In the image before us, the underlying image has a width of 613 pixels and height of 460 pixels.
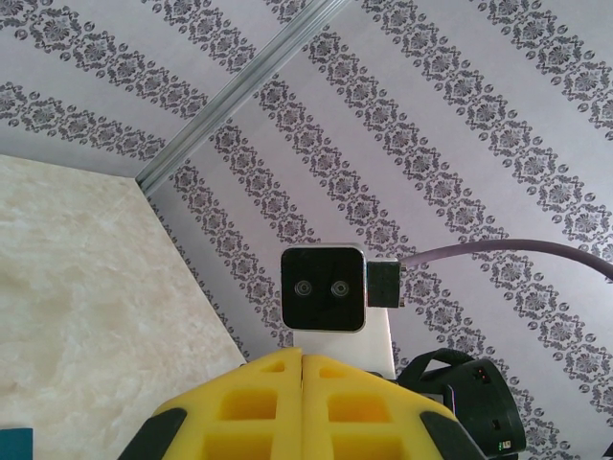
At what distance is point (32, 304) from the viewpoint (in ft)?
1.463

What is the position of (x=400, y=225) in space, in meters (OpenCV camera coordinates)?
(0.184, -0.014, 0.691)

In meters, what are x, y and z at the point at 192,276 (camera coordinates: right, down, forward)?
(-0.216, 0.087, 0.761)

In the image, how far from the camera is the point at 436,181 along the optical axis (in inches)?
26.40

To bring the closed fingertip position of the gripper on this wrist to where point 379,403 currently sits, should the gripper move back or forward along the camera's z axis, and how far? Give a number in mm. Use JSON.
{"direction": "back", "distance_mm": 24}

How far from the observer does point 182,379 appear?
1.838 feet

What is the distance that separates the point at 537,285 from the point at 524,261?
44 millimetres

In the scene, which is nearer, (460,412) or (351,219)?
(460,412)

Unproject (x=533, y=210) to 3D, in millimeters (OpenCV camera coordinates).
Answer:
(388, -38, 619)

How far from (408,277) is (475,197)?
0.594 ft

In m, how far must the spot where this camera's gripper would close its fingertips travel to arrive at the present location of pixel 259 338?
0.716

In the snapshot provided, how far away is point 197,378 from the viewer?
0.585 metres

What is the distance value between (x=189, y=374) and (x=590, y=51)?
0.810 metres

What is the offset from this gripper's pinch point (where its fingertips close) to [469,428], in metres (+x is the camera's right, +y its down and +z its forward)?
(0.099, 0.081, 0.127)

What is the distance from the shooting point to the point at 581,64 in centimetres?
59.6

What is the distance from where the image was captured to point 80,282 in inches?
20.66

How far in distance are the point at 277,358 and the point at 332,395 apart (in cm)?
1.8

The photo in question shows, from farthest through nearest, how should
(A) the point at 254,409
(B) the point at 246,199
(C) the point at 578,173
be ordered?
(B) the point at 246,199, (C) the point at 578,173, (A) the point at 254,409

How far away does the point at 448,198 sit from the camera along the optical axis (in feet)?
2.178

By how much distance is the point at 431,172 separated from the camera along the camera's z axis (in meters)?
0.673

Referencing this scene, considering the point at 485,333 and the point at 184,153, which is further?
the point at 184,153

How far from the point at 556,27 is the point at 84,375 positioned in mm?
857

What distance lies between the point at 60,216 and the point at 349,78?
1.823ft

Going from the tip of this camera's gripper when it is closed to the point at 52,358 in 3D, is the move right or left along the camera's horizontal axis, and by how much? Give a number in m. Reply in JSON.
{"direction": "left", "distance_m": 0.283}

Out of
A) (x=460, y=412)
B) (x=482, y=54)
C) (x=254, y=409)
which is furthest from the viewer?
(x=482, y=54)

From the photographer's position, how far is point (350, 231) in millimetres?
722

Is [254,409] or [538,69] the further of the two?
[538,69]
